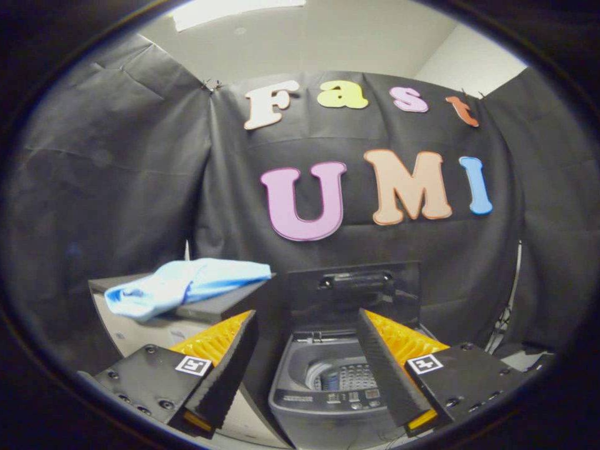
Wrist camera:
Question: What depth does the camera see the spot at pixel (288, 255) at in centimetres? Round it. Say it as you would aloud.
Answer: Seventy-two centimetres.

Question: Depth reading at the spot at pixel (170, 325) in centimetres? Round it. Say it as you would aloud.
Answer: Twenty-two centimetres.

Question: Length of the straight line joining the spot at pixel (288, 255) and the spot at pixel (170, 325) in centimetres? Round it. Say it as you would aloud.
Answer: Fifty-three centimetres.

